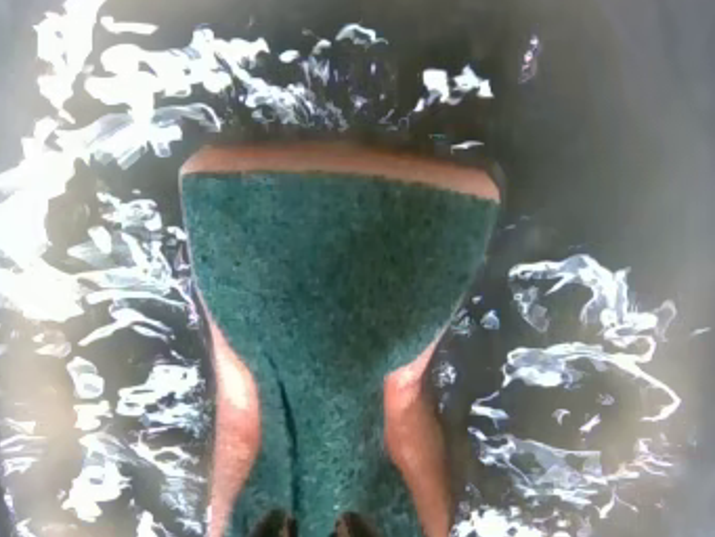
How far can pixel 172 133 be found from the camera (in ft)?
0.434

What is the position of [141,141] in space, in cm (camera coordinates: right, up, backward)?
(-4.3, 2.5, -13.3)

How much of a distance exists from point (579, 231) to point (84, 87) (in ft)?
0.334

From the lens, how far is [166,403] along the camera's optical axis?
14.9 centimetres

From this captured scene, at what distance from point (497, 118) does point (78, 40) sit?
81 mm

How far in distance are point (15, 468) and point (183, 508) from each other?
4.0cm

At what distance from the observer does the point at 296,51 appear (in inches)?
5.08

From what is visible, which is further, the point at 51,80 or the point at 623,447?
the point at 623,447

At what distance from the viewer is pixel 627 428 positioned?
15.4 centimetres

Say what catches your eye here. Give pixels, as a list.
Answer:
- green sponge [328, 321]

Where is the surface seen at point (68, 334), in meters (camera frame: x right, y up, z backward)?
(-0.063, -0.014, -0.143)

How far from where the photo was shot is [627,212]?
0.140 metres

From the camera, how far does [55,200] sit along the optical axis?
135 millimetres

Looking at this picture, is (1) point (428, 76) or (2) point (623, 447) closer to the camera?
(1) point (428, 76)

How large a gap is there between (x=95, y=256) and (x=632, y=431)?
0.404 feet

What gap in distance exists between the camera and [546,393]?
0.151 m

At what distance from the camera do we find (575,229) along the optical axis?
141 millimetres
